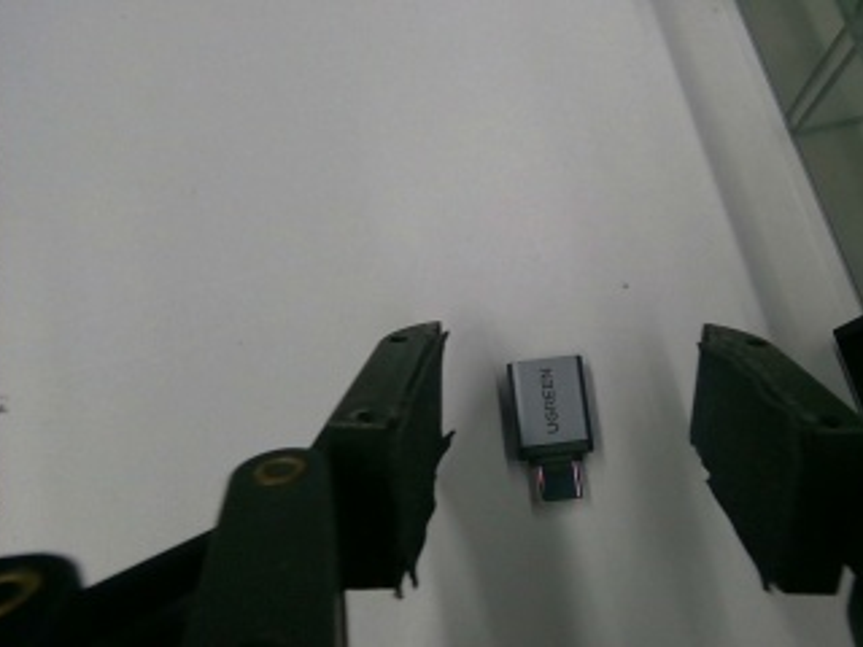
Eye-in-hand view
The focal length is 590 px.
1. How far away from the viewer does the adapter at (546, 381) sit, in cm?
11.0
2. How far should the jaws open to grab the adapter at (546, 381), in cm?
1.3
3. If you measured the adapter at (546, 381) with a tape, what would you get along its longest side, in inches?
1.0
